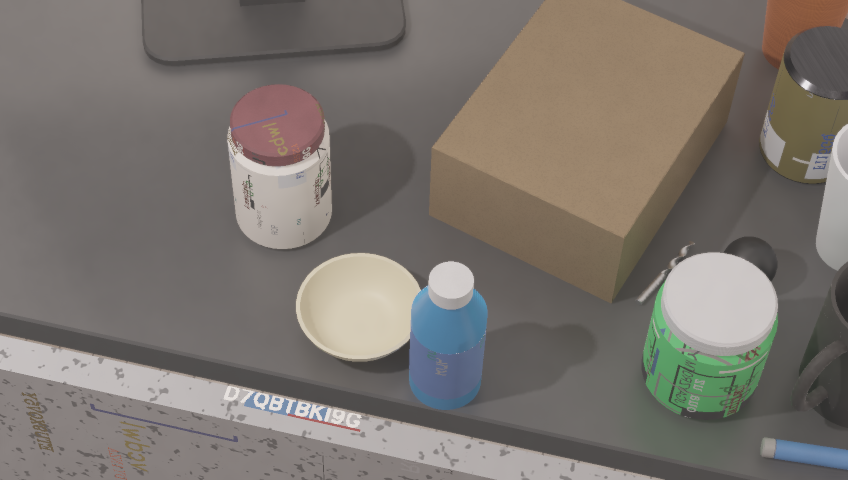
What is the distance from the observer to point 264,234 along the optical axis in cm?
126.4

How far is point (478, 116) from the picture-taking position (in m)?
1.25

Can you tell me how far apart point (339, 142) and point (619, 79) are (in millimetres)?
230

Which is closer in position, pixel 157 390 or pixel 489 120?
pixel 157 390

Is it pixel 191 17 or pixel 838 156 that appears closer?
pixel 838 156

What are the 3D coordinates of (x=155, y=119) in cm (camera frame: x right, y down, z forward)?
(-21.6, -9.7, 135.5)

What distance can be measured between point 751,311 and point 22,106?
0.61 metres

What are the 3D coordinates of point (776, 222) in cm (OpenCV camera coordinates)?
(27.4, -1.4, 130.9)

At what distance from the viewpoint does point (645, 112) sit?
1.26m

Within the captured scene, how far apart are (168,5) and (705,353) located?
563 millimetres

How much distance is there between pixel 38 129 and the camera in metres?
1.35

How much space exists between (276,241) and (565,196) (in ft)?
0.73

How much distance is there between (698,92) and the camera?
1.27m

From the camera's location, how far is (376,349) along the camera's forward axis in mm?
1225

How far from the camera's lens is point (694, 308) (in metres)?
1.14

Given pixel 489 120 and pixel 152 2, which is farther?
pixel 152 2

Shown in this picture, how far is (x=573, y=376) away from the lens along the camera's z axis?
4.009 feet
